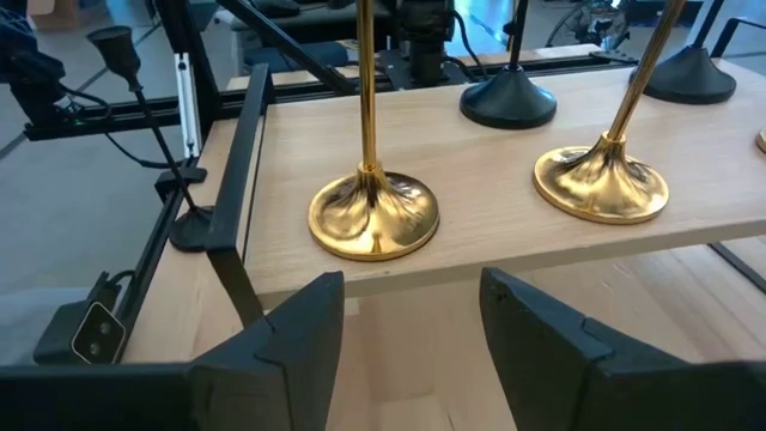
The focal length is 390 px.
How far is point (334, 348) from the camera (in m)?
0.09
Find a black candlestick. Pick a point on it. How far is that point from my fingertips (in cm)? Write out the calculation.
Where the fingertips would meet: at (416, 284), depth ≈ 10.9 cm
Black candlestick: at (687, 82), depth ≈ 28.8 cm
Forward = object depth - fingertip depth = 28.8 - 10.9 = 17.9 cm
Right of the fingertips ≈ 22.1 cm
Down from the fingertips ≈ -12.1 cm
Total distance = sqrt(forward^2 + right^2 + down^2) = sqrt(17.9^2 + 22.1^2 + (-12.1)^2) = 30.9 cm
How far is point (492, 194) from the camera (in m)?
0.22
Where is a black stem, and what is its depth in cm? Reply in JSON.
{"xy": [139, 93], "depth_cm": 31.4}
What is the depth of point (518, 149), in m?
0.25
